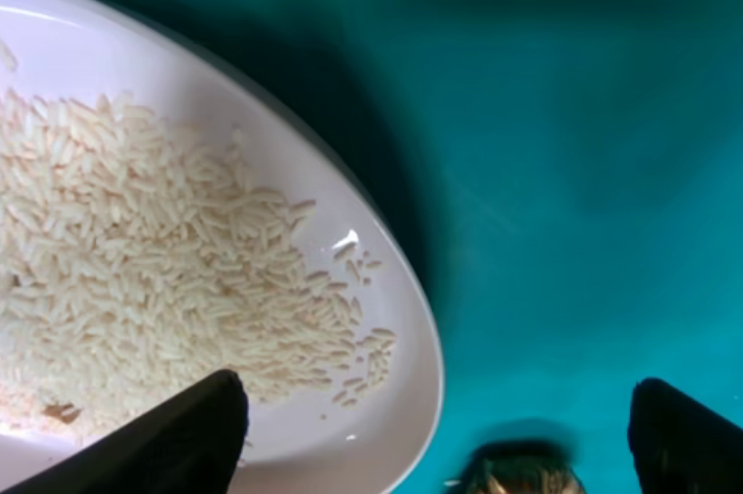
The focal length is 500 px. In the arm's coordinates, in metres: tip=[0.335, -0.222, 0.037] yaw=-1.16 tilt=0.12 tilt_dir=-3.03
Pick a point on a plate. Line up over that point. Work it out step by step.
Plate: at (339, 427)
Where the gripper would land: (441, 273)
Error right in the image ≈ -0.032 m
Error up in the image ≈ -0.064 m
Image right, in the arm's axes = (cos(yaw), sin(yaw)) = (cos(-1.16), sin(-1.16)) = (0.399, -0.917)
Image up, in the arm's axes = (-sin(yaw), cos(yaw)) = (0.917, 0.399)
Move = error right × image right + error up × image up = -0.032 × (0.399, -0.917) + (-0.064) × (0.917, 0.399) = (-0.071, 0.004) m
Goal = tip + move = (0.335, -0.222) + (-0.071, 0.004) = (0.264, -0.218) m
Distance to move = √((-0.071)² + 0.004²) = 0.071 m
Lined up to begin with (within 0.02 m)? 0.071 ≥ 0.02, so no
